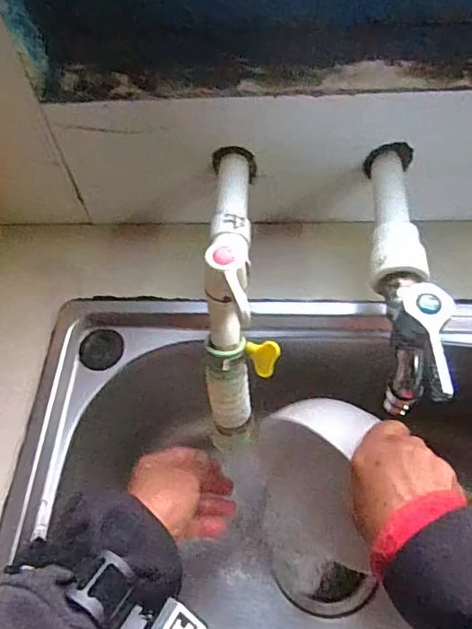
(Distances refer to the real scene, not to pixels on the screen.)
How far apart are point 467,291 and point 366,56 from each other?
0.907 feet

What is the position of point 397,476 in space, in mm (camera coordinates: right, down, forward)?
(105, 106, 330)

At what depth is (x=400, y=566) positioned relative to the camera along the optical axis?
287mm

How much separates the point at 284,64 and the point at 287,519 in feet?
1.29

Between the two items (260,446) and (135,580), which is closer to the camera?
(135,580)

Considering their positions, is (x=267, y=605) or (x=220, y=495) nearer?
(x=220, y=495)

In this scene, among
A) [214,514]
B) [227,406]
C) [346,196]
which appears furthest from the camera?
[346,196]

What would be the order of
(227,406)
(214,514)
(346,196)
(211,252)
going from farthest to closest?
(346,196) > (214,514) > (227,406) > (211,252)

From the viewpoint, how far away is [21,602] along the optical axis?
260mm

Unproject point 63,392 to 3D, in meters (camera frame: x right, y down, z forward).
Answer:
(-0.141, 0.064, 0.414)

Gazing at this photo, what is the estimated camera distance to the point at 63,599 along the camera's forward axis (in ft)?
0.90

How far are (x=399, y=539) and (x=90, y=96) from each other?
1.250 feet

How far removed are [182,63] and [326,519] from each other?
406 mm

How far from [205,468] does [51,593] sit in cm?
17.3

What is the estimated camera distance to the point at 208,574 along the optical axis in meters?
0.50

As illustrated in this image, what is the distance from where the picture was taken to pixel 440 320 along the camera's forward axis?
28.7 centimetres

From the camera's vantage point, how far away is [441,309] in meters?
0.29

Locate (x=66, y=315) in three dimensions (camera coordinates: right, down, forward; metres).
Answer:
(-0.150, 0.001, 0.447)

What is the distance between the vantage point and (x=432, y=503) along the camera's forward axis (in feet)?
1.00

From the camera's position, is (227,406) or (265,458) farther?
(265,458)

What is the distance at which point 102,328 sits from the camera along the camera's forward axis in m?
0.45

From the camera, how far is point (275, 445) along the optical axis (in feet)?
1.61

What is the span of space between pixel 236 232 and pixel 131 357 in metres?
0.15
